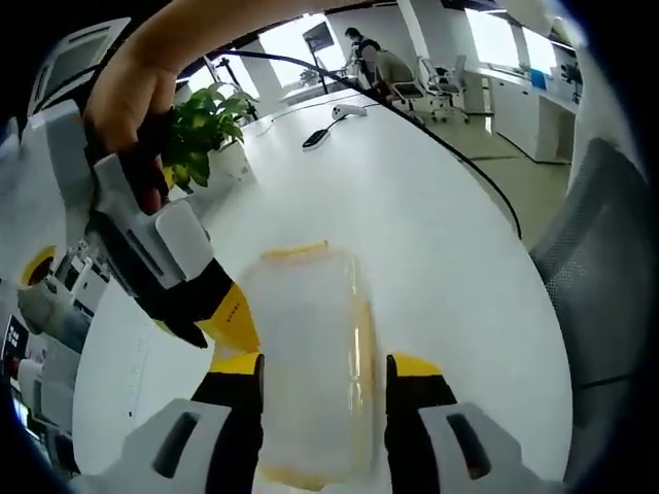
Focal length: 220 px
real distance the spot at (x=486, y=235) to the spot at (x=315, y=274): 215 millimetres
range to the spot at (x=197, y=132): 369 millimetres
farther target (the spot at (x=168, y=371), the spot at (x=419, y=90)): the spot at (x=419, y=90)
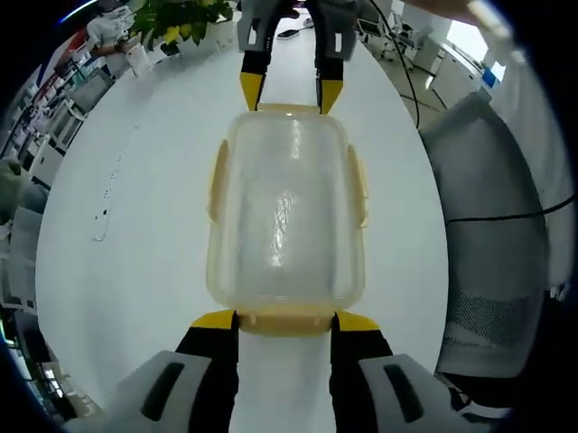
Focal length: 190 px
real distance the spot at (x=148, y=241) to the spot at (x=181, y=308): 107 millimetres
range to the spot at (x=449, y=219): 233 millimetres
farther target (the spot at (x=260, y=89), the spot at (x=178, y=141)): the spot at (x=178, y=141)
